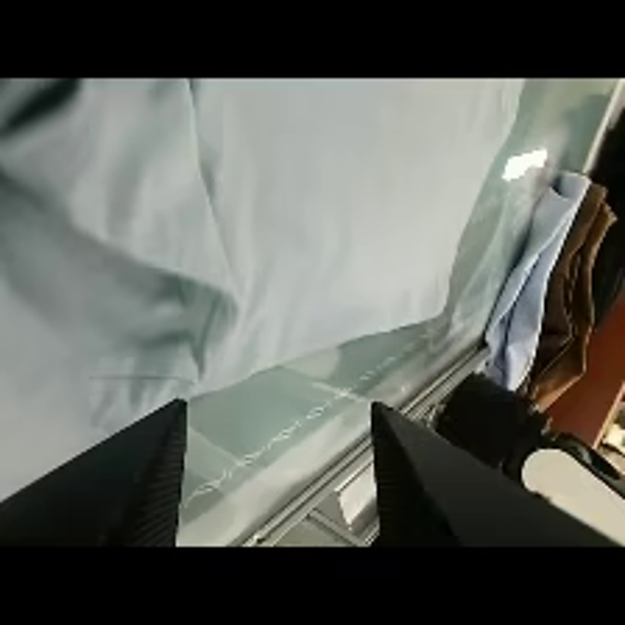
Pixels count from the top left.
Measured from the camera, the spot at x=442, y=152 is 43 cm away.
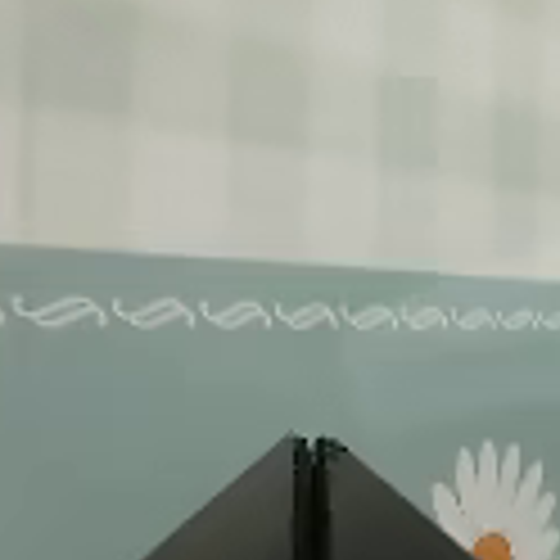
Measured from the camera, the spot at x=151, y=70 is 35 cm away.
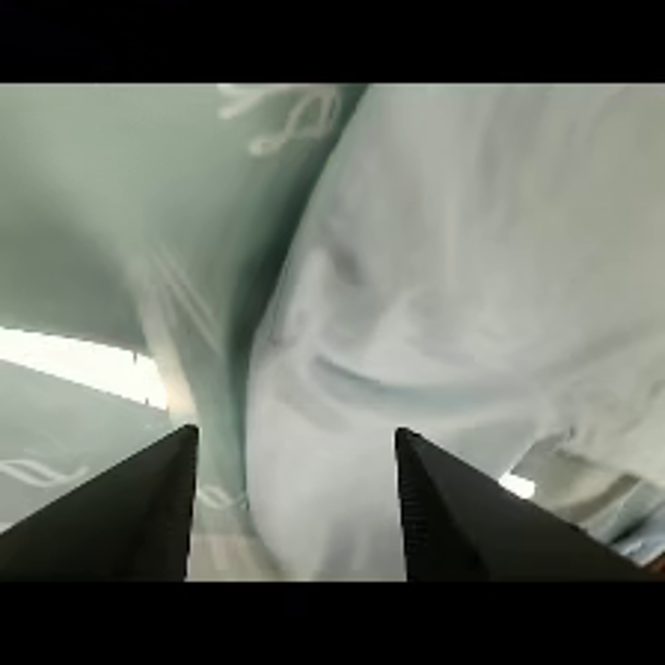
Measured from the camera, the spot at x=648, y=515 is 74 cm away.
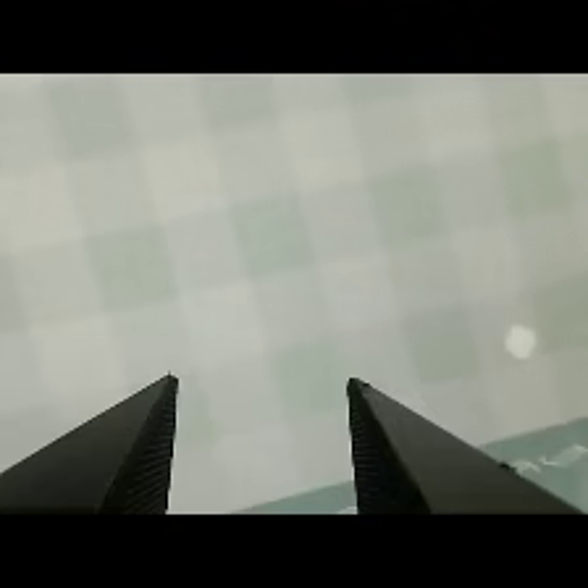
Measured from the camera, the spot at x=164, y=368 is 34 cm away.
